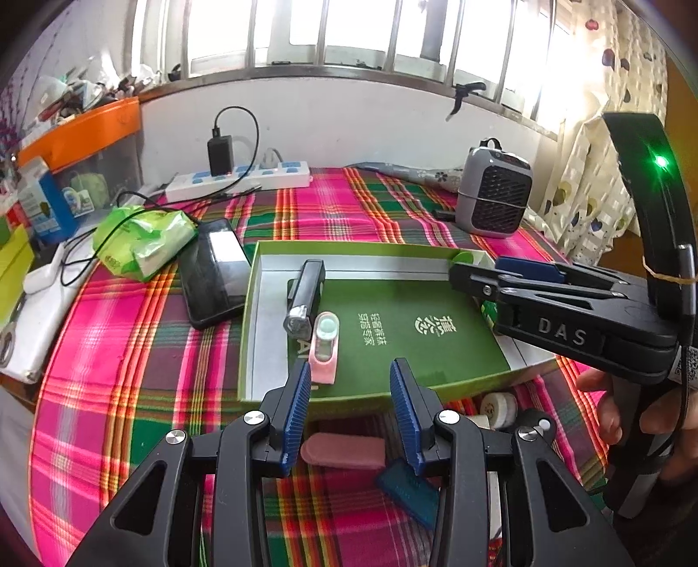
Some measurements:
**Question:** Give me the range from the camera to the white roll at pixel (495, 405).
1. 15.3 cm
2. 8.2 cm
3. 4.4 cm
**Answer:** 1. 15.3 cm

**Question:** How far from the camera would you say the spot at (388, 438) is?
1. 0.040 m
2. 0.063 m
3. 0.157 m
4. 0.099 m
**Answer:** 3. 0.157 m

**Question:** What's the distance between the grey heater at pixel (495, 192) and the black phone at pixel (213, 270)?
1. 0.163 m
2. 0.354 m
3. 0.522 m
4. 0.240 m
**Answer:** 2. 0.354 m

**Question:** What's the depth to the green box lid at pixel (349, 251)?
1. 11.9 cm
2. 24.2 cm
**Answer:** 2. 24.2 cm

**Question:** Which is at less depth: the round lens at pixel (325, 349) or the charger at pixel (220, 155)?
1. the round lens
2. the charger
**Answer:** 1. the round lens

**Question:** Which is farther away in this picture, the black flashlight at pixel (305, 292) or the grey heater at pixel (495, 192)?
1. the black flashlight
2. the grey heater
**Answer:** 2. the grey heater

